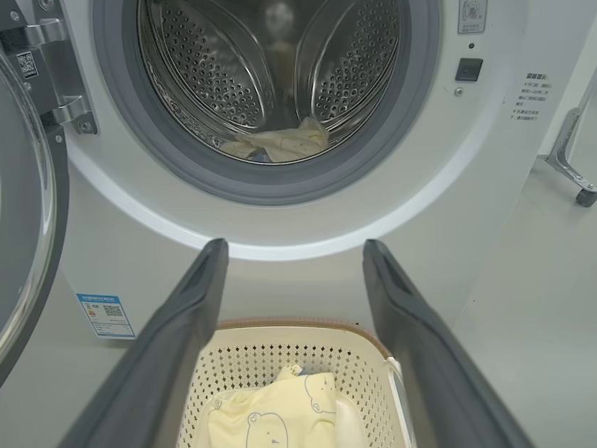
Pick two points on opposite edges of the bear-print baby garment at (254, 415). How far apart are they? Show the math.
Physical size ≈ 18.7 cm
Edges: (207, 415), (334, 415)
Apparent size = 334 − 207 = 127 px
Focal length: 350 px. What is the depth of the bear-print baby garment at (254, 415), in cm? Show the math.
Distance from the camera = focal length × physical size ÷ apparent size = 350 × 18.7 ÷ 127 = 51.5 cm
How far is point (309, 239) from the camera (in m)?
0.472
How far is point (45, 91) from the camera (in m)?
0.316
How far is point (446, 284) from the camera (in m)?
0.491
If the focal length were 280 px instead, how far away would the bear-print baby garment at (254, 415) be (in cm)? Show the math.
Distance from the camera = focal length × physical size ÷ apparent size = 280 × 18.7 ÷ 127 = 41.2 cm
